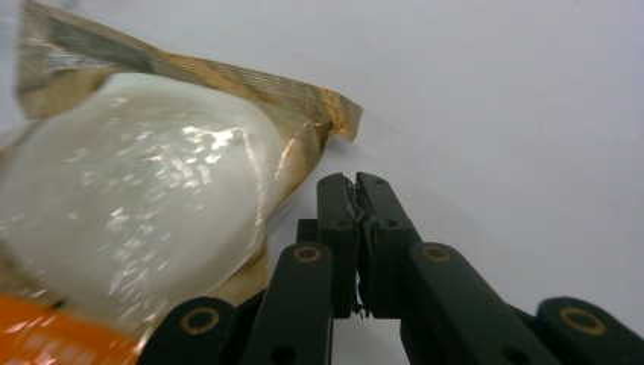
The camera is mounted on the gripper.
(1) Need depth of pixel (41, 285) from the camera. Use m. Just the number.
Solution: 0.104
(2) Depth check: which is nearer the camera, pixel (101, 254) or pixel (325, 224)?
Solution: pixel (325, 224)
(3) Estimate the distance between the camera and pixel (368, 57). Use m. Just the number.
Solution: 0.170
